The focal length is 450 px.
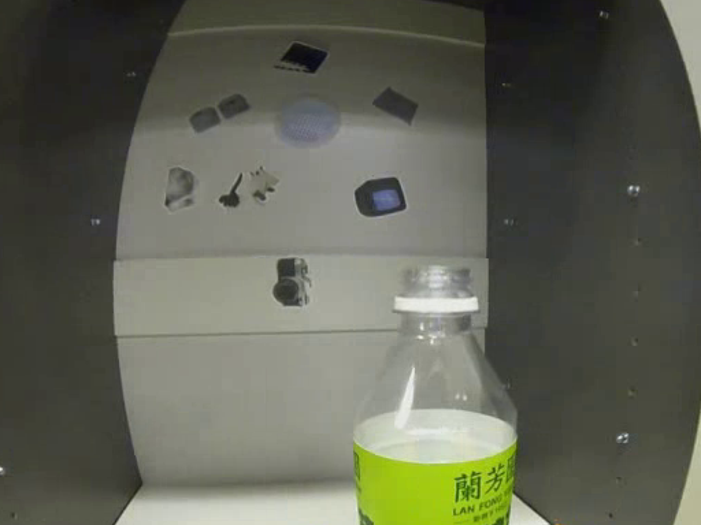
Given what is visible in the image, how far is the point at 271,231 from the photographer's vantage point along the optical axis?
1.345 ft

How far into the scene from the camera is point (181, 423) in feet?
1.204

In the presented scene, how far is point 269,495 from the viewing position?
1.106ft

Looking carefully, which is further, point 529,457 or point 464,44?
point 464,44

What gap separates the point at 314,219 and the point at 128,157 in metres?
0.212

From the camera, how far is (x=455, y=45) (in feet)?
1.498

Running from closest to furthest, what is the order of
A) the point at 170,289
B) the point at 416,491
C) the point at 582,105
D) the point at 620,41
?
the point at 416,491
the point at 620,41
the point at 582,105
the point at 170,289

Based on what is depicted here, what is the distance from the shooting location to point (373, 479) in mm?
133

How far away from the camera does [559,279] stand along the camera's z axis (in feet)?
0.952

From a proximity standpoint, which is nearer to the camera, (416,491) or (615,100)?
(416,491)

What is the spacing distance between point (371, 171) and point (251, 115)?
0.469ft

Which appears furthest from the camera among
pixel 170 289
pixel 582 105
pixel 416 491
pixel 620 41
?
pixel 170 289

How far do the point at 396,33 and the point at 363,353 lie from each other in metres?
0.408

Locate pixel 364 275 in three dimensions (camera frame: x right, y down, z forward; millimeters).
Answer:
(13, 14, 410)

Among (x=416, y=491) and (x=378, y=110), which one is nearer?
(x=416, y=491)

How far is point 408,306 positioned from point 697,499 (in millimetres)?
170

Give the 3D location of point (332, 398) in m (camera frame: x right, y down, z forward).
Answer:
(-0.020, 0.142, 0.390)

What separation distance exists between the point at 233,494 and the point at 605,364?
33.7 centimetres

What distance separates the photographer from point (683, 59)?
15.9 cm

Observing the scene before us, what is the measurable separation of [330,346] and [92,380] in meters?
0.219

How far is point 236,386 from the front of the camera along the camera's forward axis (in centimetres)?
38.0

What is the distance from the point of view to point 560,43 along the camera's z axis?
293mm

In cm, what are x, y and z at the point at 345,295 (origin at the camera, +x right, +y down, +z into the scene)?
(-0.5, 3.5, 40.5)
